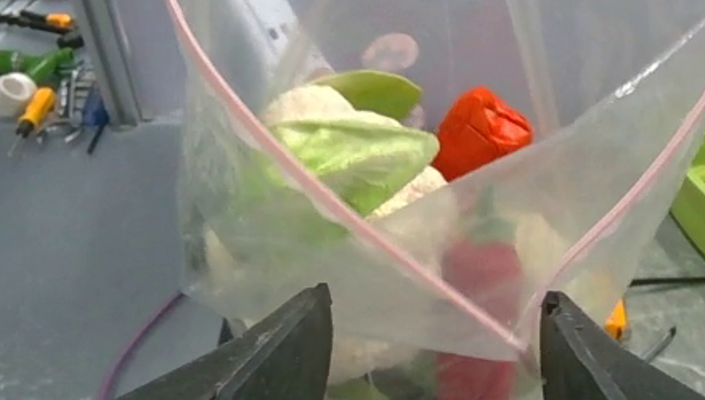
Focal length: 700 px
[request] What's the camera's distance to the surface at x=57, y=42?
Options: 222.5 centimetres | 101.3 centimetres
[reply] 101.3 centimetres
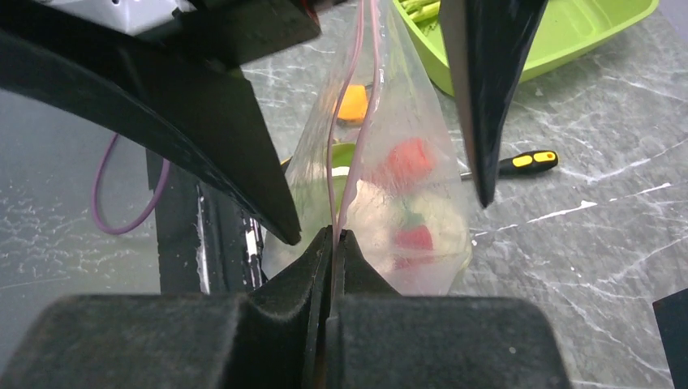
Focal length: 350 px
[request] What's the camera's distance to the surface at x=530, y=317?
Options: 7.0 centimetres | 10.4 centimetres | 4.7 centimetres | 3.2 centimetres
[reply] 3.2 centimetres
